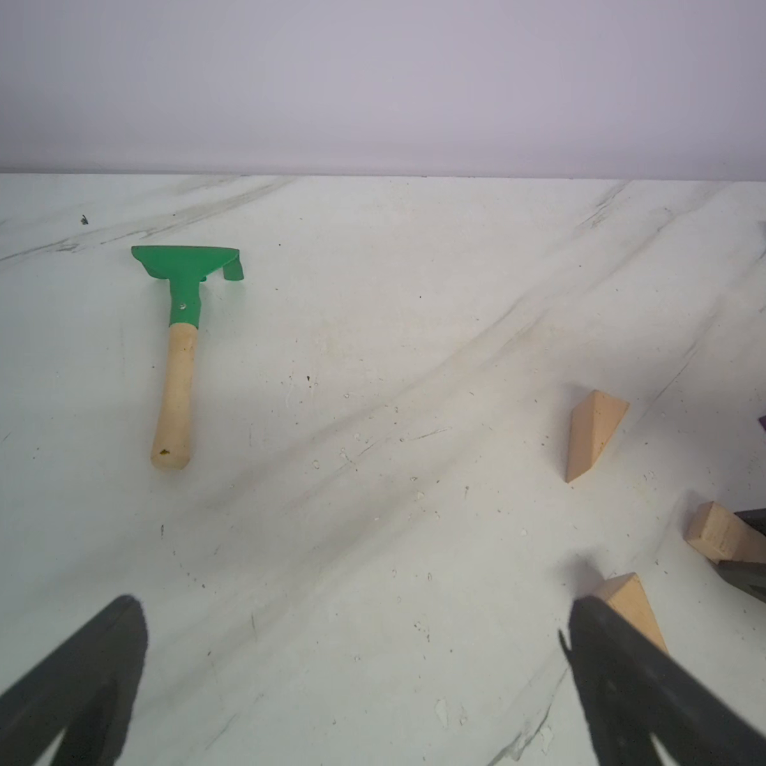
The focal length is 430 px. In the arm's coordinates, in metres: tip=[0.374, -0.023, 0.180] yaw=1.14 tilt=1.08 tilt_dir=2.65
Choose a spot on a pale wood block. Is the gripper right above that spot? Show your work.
Pale wood block: at (599, 413)
Going straight down, the gripper lands at: (326, 665)
Offset right in the picture ≈ 0.177 m
Offset up in the picture ≈ 0.134 m
Picture right, in the arm's axes = (cos(yaw), sin(yaw)) = (cos(1.14), sin(1.14)) = (0.418, 0.909)
Picture up, in the arm's axes = (-sin(yaw), cos(yaw)) = (-0.909, 0.418)
Move = offset right × picture right + offset up × picture up = 0.177 × (0.418, 0.909) + 0.134 × (-0.909, 0.418) = (-0.048, 0.217) m
New position = tip + move = (0.374, -0.023) + (-0.048, 0.217) = (0.326, 0.194) m
Distance to move = √((-0.048)² + 0.217²) = 0.222 m
Lined up (within 0.02 m)? 0.222 ≥ 0.02, so no
